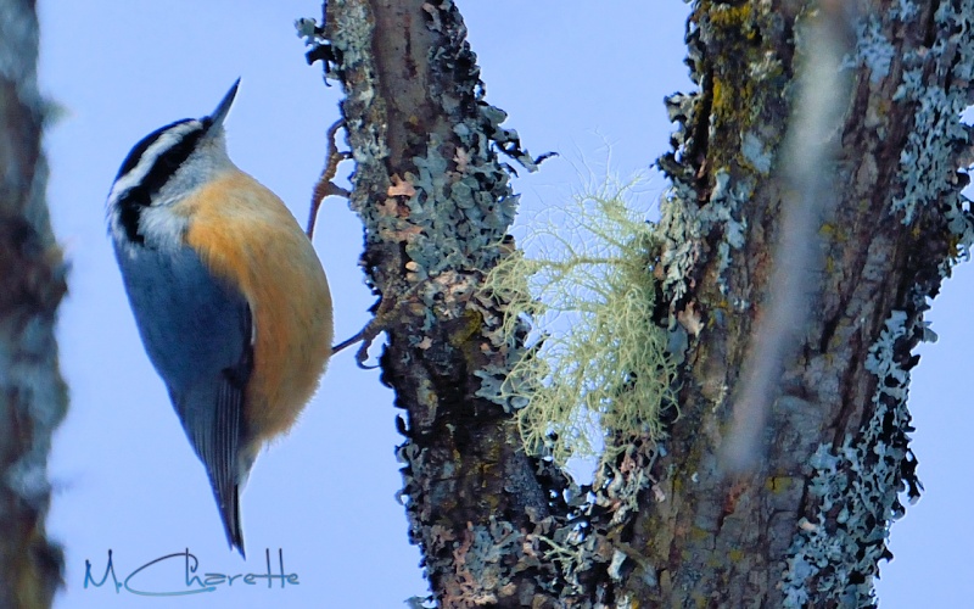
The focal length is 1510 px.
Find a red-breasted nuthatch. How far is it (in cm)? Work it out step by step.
Pixel: (220, 295)
Opposite edges: (177, 123), (242, 554)
Apparent size = √((242 - 177)² + (554 - 123)²) = 436 px
Actual size ≈ 9.9 cm
Distance = focal length × actual size / apparent size = 1510 × 9.9 / 436 = 34.3 cm
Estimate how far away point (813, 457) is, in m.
0.256
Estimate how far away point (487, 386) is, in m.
0.288
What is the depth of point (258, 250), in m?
0.334
